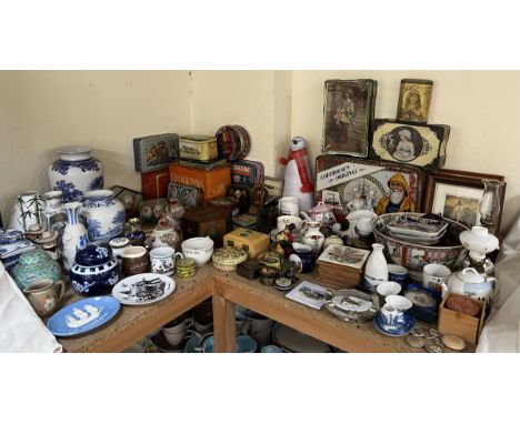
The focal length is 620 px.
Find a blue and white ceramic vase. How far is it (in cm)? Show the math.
Position in the image: (72, 234)
Endpoints: (69, 270), (75, 202)
Apparent size = √((75 − 69)² + (270 − 202)²) = 68 px
Real size ≈ 19.2 cm
Distance from the camera = focal length × real size / apparent size = 620 × 19.2 / 68 = 175.1 cm
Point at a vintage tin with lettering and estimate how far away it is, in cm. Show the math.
Position in the image: (410, 143)
Endpoints: (373, 139), (445, 148)
Apparent size = √((445 − 373)² + (148 − 139)²) = 73 px
Real size ≈ 22.2 cm
Distance from the camera = focal length × real size / apparent size = 620 × 22.2 / 73 = 188.5 cm
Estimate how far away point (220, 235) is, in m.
1.967
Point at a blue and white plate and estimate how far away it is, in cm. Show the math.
Position in the image: (82, 316)
Endpoints: (48, 327), (118, 303)
Apparent size = √((118 − 48)² + (327 − 303)²) = 74 px
Real size ≈ 19.3 cm
Distance from the camera = focal length × real size / apparent size = 620 × 19.3 / 74 = 161.7 cm
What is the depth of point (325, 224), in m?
1.976
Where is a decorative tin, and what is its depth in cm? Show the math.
Position in the image: (369, 183)
Endpoints: (316, 175), (421, 191)
Apparent size = √((421 − 316)² + (191 − 175)²) = 106 px
Real size ≈ 34.7 cm
Distance from the camera = focal length × real size / apparent size = 620 × 34.7 / 106 = 203.0 cm
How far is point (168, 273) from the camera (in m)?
1.791
